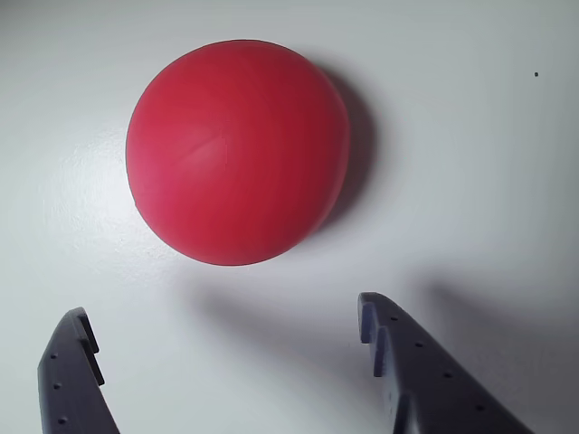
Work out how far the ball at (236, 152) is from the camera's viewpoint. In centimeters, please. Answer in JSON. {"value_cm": 10.2}
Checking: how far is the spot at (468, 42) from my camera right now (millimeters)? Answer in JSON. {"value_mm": 152}
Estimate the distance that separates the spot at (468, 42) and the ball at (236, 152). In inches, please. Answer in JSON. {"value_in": 3.7}
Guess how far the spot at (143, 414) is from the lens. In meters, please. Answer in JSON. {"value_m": 0.159}
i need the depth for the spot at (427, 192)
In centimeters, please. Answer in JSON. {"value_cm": 15.5}
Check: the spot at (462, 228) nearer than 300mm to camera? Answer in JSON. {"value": true}
